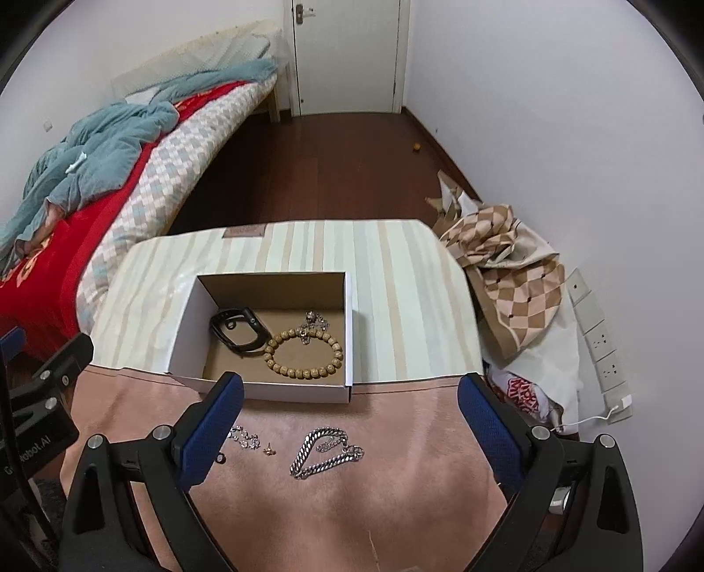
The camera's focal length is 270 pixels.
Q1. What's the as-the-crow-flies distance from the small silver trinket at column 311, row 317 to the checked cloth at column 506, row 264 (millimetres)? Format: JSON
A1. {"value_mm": 567}

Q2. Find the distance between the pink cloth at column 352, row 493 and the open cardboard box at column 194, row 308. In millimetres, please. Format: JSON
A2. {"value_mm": 252}

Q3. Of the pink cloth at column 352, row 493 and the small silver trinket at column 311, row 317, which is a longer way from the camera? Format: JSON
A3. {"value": "small silver trinket"}

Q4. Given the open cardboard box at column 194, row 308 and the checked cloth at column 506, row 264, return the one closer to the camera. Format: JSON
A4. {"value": "open cardboard box"}

